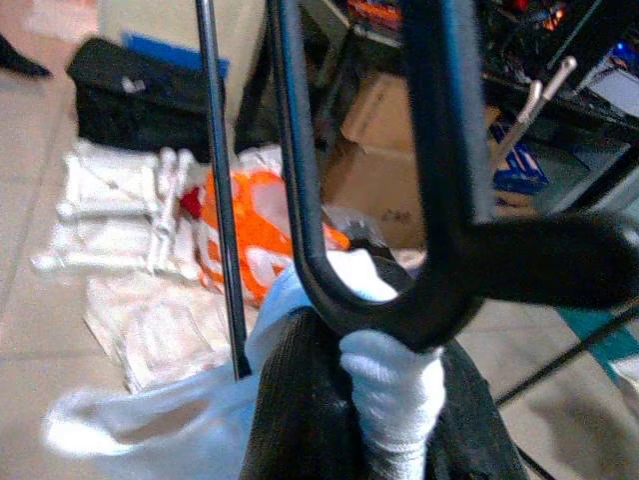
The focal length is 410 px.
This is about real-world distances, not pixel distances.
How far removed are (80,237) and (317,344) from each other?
1.175m

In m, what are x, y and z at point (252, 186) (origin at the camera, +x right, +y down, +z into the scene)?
(-0.168, -0.124, 1.005)

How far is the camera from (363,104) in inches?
42.18

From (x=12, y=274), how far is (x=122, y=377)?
374 millimetres

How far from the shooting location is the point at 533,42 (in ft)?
3.730

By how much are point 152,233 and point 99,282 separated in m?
0.184

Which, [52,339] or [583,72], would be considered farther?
[583,72]

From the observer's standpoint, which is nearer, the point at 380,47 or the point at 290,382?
the point at 290,382

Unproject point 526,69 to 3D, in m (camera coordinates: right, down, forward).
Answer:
(0.598, -0.479, 1.150)

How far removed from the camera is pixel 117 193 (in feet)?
3.741

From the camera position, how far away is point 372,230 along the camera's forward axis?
130.6cm

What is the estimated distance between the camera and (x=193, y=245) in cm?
114.2

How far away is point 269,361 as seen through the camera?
71mm

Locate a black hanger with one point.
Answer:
(439, 199)

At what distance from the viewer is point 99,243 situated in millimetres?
1061

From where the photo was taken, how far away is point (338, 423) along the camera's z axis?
0.191ft

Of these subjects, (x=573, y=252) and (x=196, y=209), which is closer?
(x=573, y=252)

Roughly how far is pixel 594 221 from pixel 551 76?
4.369 ft
